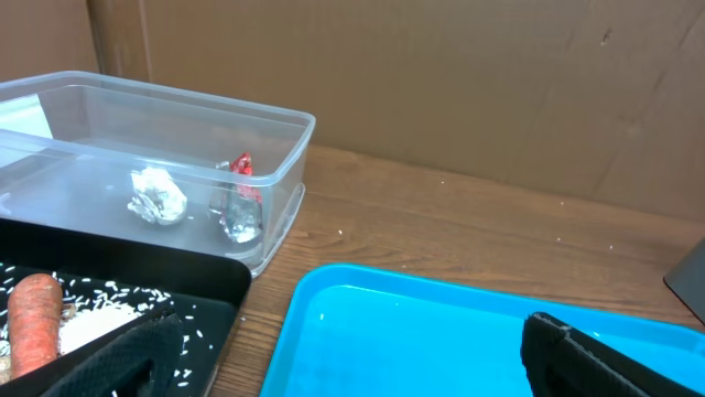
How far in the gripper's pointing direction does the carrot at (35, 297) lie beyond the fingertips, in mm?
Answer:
116 millimetres
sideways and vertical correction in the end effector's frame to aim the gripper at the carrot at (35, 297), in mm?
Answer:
216 millimetres to the left, 94 millimetres down
